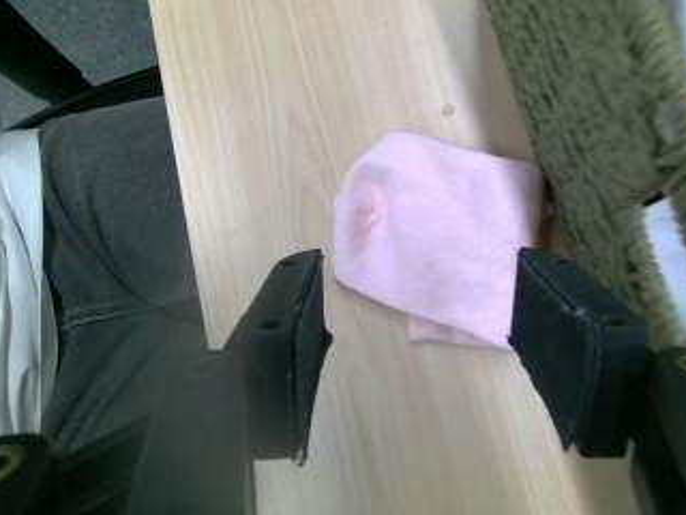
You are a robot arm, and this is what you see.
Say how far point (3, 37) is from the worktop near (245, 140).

approximately 35 cm

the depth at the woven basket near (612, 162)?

approximately 13 cm

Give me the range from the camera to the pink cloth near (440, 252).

approximately 22 cm

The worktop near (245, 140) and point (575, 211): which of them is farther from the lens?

the worktop near (245, 140)

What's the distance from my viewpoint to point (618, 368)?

approximately 7 cm

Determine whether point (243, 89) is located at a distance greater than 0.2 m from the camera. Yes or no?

yes

